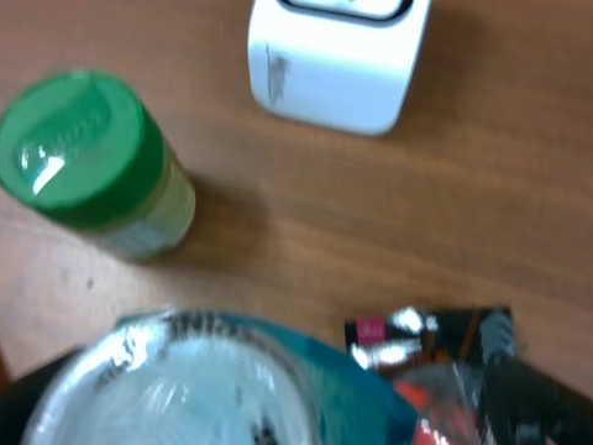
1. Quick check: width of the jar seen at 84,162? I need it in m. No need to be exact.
Around 0.06 m
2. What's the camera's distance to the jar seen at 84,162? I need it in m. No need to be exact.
Around 0.16 m
